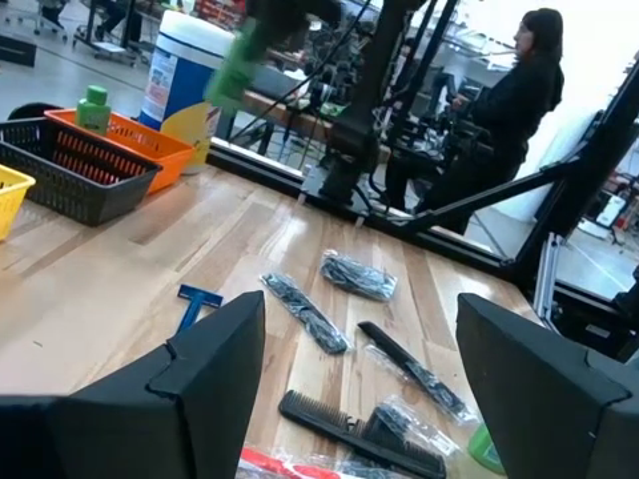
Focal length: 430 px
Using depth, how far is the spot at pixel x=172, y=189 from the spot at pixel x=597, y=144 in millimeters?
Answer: 662 mm
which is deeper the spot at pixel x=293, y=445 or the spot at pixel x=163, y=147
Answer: the spot at pixel x=163, y=147
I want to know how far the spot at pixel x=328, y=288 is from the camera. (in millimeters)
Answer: 509 mm
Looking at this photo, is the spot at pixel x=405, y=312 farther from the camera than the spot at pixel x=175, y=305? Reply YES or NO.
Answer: YES
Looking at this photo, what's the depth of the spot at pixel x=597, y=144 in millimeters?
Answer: 687 mm
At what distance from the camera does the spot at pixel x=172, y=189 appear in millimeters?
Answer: 603 mm
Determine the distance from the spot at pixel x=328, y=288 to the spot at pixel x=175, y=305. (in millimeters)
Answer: 189 mm
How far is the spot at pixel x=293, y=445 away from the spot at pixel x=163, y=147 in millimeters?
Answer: 471 mm
